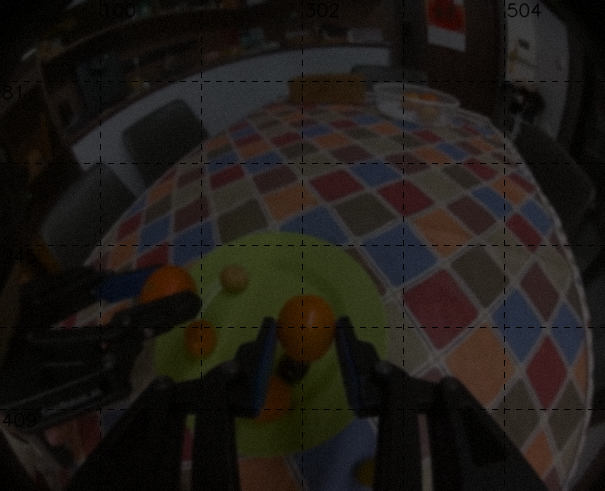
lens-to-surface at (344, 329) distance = 108 mm
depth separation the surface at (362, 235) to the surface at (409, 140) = 157 mm
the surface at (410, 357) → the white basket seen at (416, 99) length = 564 mm
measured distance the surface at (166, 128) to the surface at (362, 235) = 1014 mm
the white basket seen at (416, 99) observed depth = 421 mm
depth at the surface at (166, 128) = 775 mm
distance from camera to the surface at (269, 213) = 315 mm
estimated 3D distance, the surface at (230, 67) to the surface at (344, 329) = 1609 mm
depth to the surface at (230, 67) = 1016 mm
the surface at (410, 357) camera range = 178 mm
